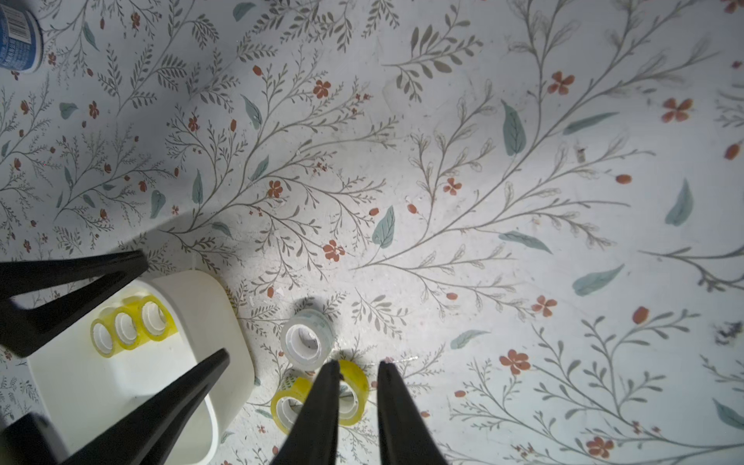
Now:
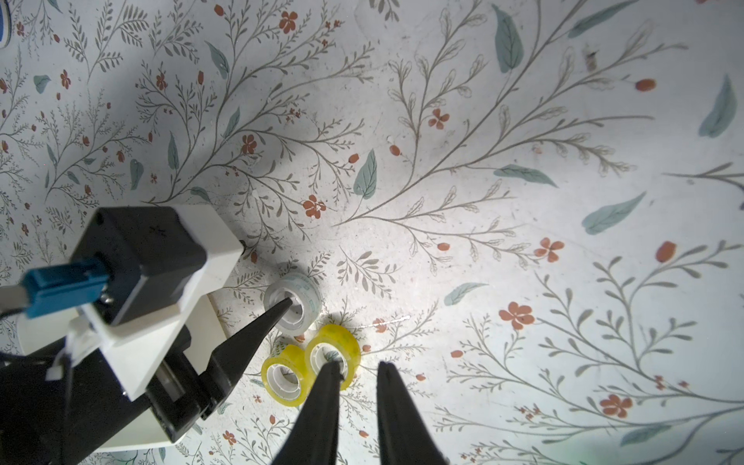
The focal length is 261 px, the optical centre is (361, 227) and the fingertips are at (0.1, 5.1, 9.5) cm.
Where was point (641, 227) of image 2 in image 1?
[620, 293]
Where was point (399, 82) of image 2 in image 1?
[419, 152]
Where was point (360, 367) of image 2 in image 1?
[368, 402]
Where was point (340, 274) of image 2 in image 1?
[354, 313]
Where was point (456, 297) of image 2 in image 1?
[461, 342]
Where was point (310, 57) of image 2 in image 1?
[339, 121]
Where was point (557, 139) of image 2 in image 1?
[553, 214]
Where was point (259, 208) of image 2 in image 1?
[280, 247]
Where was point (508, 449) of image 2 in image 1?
out of view
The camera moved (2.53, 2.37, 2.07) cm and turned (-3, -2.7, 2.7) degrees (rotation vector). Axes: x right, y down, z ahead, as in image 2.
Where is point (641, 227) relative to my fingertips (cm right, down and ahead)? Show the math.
Match in image 1: (620, 293)
Lens distortion: small, but non-square pixels can throw off triangulation
Depth by eye ≈ 14.6 cm
Right of the camera = (x - centre x) × depth / focal length = (641 - 361) × 14.6 / 261 = 15.7 cm
Down from the camera = (y - centre y) × depth / focal length = (227 - 227) × 14.6 / 261 = 0.0 cm
From the fingertips = (right, down, depth) - fingertips = (15.7, 0.0, 14.6) - (0.1, 5.1, 9.5) = (15.6, -5.1, 5.1) cm
Would closing now pinch that exact spot? no
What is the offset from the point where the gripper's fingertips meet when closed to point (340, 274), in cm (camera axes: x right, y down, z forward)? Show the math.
Match in image 1: (354, 313)
Lens distortion: small
With the camera's turn undone = (354, 313) rotated by (3, 2.7, -2.7) degrees = (370, 298)
Parallax in x = 370 - 340 = 30 px
Pixels from centre = 370 - 361 = 9 px
Depth = (focal length × move right - pixels from centre × move ahead) / parallax = (261 × 2.53 - 9 × 2.07) / 30 = (660.33 - 18.63) / 30 = 641.7 / 30 = 21.4 cm
Right of the camera ≈ -1.7 cm
Down from the camera ≈ 3.6 cm
From the fingertips = (right, down, depth) - fingertips = (-1.7, 3.6, 21.4) - (0.1, 5.1, 9.5) = (-1.8, -1.5, 11.9) cm
Would closing now pinch that exact spot? no
